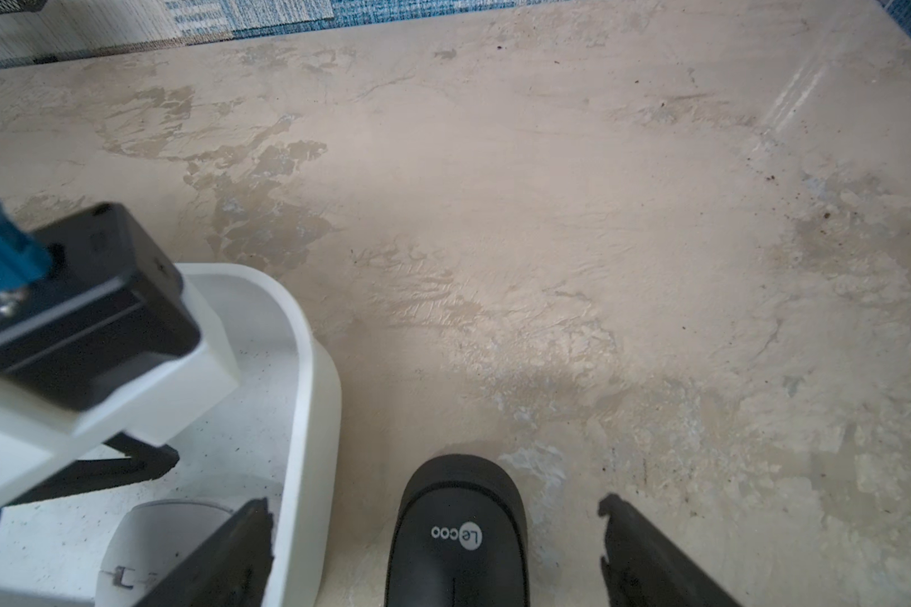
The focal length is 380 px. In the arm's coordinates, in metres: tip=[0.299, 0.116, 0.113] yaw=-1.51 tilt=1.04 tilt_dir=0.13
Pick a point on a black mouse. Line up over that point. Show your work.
Black mouse: at (455, 601)
Where the gripper would land: (458, 543)
Error right in the picture ≈ -0.001 m
Error up in the picture ≈ -0.018 m
Picture right, in the arm's axes = (cos(yaw), sin(yaw)) = (cos(-1.51), sin(-1.51)) = (0.061, -0.998)
Picture up, in the arm's axes = (-sin(yaw), cos(yaw)) = (0.998, 0.061)
Move = error right × picture right + error up × picture up = -0.001 × (0.061, -0.998) + (-0.018) × (0.998, 0.061) = (-0.018, 0.000) m
Target = tip + move = (0.299, 0.116) + (-0.018, 0.000) = (0.281, 0.116) m
Distance to move = √((-0.018)² + 0.000²) = 0.018 m
Lined up already (within 0.02 m)? 0.018 < 0.02, so yes
